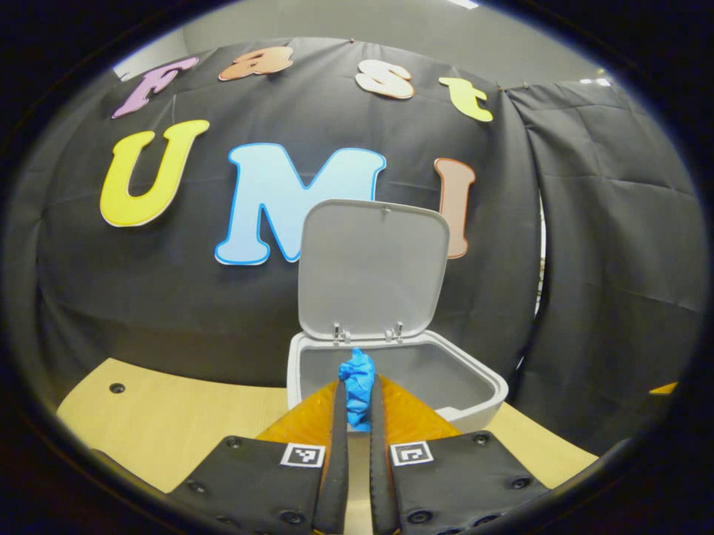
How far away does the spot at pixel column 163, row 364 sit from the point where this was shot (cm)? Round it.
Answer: 46 centimeters
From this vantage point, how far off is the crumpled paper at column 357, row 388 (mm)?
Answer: 121 millimeters
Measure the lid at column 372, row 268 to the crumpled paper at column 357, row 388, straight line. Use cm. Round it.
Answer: 22 centimeters
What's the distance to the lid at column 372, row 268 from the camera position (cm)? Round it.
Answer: 32 centimeters
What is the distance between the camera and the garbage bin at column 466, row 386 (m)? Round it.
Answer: 0.23 meters
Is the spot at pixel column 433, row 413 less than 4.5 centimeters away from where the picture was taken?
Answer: no
